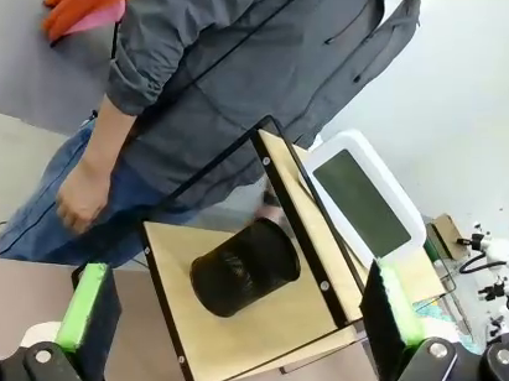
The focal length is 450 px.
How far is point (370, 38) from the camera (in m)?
0.70
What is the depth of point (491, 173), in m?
2.82
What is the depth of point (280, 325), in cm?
56.5
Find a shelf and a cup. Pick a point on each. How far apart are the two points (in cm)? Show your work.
Shelf: at (245, 340), depth ≈ 49.6 cm
Cup: at (245, 267), depth ≈ 46.7 cm
Offset across the image ≈ 10.1 cm
Depth offset = 49.6 - 46.7 = 2.9 cm
Total distance = sqrt(offset across the image^2 + depth offset^2) = sqrt(10.1^2 + 2.9^2) = 10.5 cm
